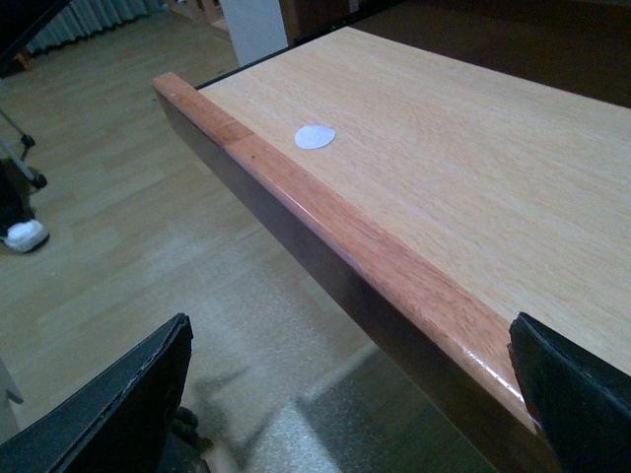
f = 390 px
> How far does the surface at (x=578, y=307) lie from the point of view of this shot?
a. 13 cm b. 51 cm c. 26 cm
a. 13 cm
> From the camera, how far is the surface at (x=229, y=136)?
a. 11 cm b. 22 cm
b. 22 cm
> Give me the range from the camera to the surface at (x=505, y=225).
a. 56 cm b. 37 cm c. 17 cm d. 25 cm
c. 17 cm
